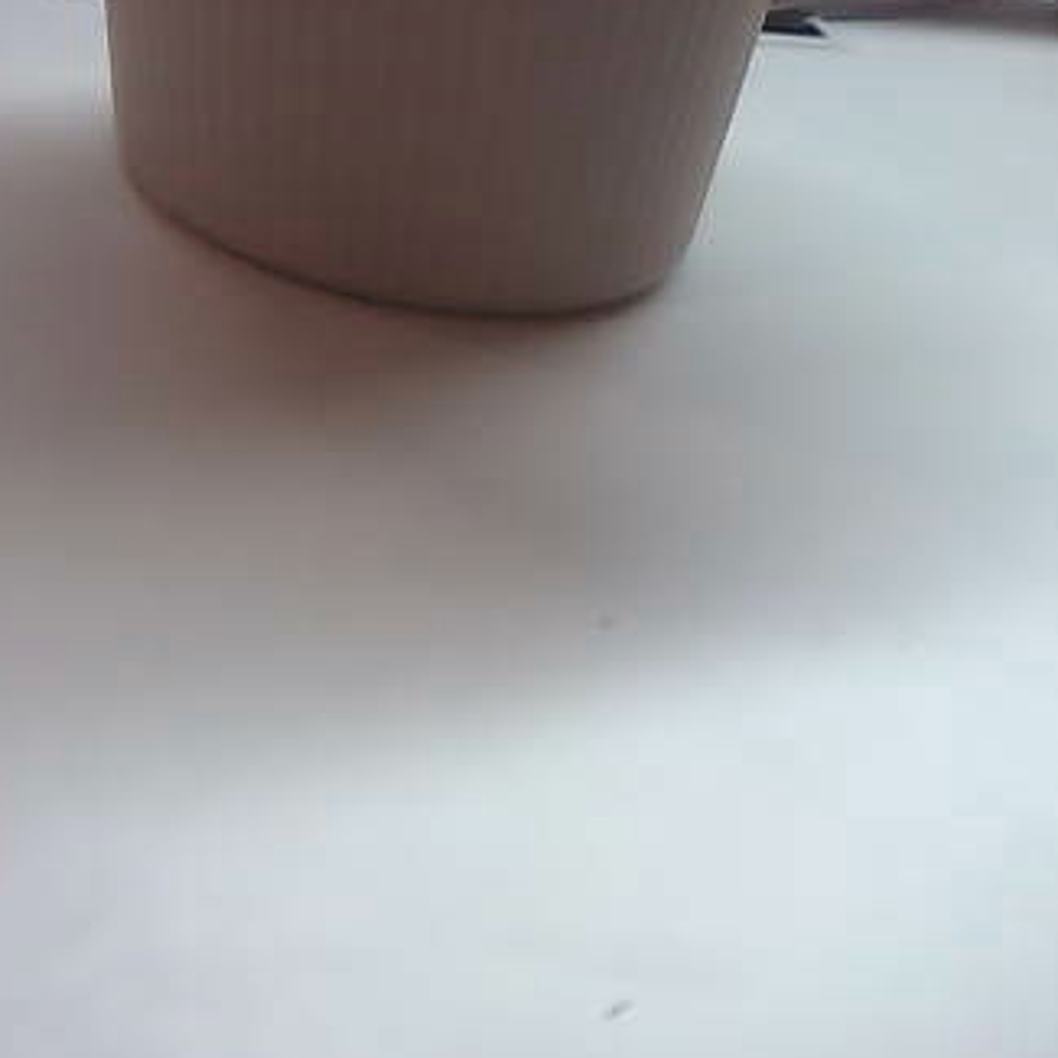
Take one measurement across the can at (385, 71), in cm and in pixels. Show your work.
True size ≈ 18.8 cm
Edges: (112, 71), (747, 71)
Size in the image = 747 - 112 = 635 px
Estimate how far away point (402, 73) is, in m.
0.393
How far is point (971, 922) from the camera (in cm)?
29.9
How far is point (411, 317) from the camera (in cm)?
43.9
